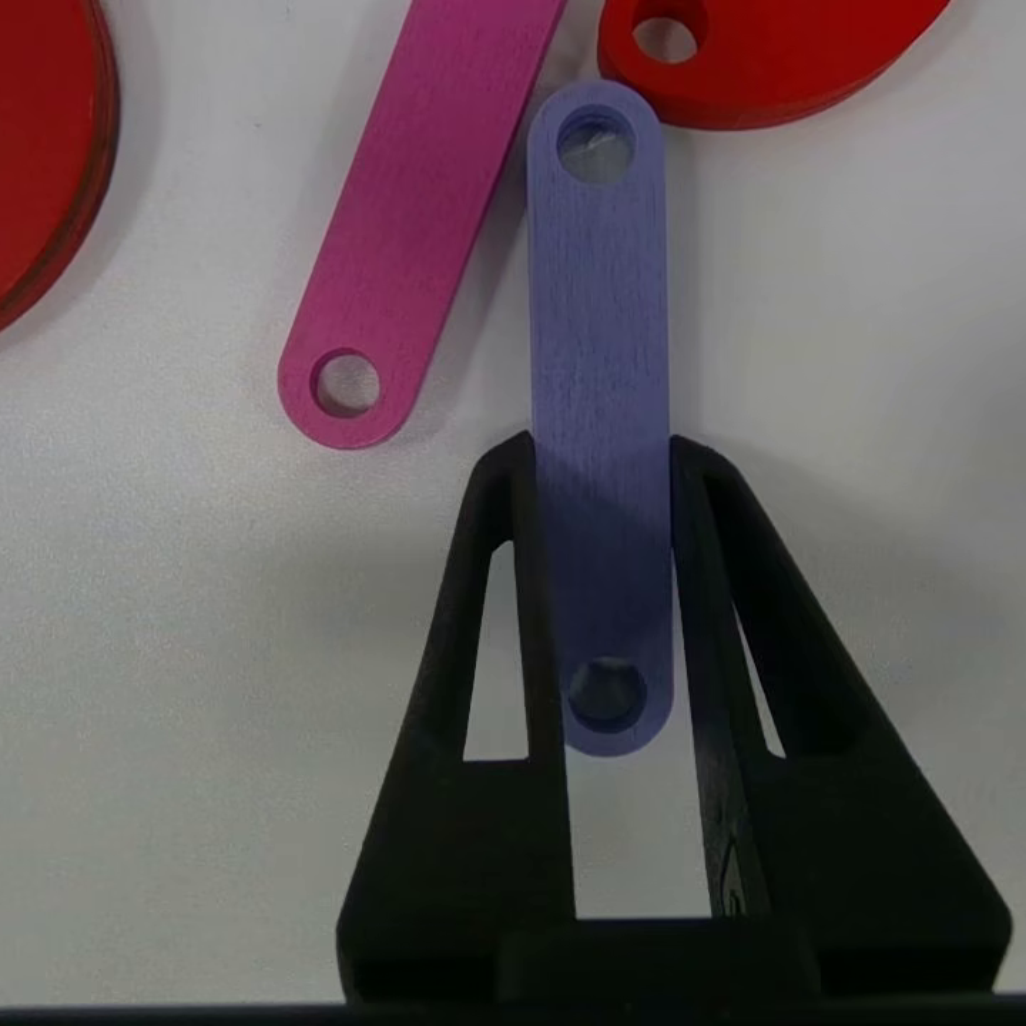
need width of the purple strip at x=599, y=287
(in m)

Somewhere near 0.016 meters.

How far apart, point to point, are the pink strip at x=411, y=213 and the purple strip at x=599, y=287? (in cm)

roughly 2.7 centimeters

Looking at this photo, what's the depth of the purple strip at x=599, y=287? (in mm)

It's roughly 110 millimeters from the lens.

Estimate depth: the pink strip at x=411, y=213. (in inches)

4.6 inches, roughly.

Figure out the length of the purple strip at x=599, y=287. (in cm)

8.4 centimeters or so.

